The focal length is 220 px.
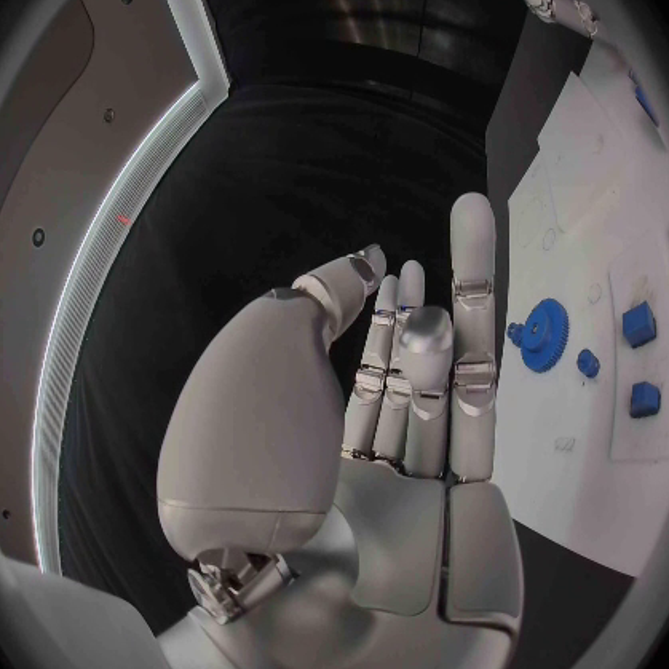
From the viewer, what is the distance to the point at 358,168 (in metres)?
0.681

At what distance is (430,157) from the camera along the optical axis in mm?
667

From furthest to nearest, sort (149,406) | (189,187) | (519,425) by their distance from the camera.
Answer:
(189,187) > (149,406) > (519,425)

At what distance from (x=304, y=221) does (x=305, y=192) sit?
3.94 inches

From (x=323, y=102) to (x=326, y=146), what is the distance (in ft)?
0.899

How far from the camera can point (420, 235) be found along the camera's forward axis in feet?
1.996

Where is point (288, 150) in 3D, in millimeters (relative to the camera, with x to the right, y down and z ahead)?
(-180, -582, 735)

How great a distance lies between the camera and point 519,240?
260 mm

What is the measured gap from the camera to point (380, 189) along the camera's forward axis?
0.655 m

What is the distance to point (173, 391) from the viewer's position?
1.972 ft

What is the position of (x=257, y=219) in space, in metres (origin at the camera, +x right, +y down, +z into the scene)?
(-0.263, -0.318, 0.685)

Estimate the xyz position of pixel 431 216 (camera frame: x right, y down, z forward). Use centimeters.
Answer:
(31.1, -30.0, 61.7)

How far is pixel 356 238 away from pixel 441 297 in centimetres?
28.2

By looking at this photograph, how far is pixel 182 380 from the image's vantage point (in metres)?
0.597

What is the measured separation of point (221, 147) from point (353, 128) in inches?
24.69

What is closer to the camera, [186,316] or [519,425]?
[519,425]

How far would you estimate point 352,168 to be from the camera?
2.241 ft

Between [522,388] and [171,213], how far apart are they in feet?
4.039

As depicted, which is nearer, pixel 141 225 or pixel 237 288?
pixel 237 288

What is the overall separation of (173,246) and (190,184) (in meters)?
0.279

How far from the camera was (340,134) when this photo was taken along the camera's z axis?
2.372 feet

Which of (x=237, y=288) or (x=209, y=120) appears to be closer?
(x=237, y=288)

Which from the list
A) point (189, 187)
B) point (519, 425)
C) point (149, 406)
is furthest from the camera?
point (189, 187)
